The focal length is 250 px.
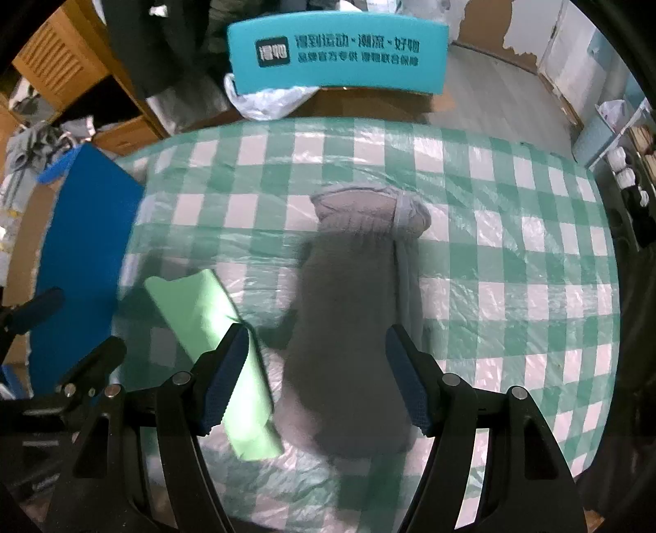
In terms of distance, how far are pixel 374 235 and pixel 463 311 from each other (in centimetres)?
11.1

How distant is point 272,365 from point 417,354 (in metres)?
0.142

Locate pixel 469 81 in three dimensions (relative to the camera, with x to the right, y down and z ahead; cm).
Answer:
(66.6, -80.5, 73.7)

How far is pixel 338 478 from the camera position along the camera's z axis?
152mm

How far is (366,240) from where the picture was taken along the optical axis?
165 millimetres

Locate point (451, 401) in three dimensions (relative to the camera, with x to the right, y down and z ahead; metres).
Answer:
(0.041, 0.042, 0.062)

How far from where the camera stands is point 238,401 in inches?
6.87

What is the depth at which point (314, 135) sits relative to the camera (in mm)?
233

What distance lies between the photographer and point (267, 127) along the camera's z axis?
0.789 ft

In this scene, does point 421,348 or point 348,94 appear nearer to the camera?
point 421,348

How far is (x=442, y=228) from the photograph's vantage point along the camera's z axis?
209 mm

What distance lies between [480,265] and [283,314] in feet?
0.598

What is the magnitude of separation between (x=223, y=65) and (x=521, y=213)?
1.971 ft

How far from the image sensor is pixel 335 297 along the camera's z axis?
0.539 feet

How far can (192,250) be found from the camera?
223 millimetres

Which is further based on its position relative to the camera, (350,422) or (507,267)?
(507,267)

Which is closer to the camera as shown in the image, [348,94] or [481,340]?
[481,340]

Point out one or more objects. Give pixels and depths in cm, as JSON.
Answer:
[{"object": "desk", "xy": [513, 262], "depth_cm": 19.2}, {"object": "white plastic bag", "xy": [267, 96], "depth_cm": 34.6}, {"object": "long grey fuzzy sock", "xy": [353, 311], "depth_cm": 16.3}]
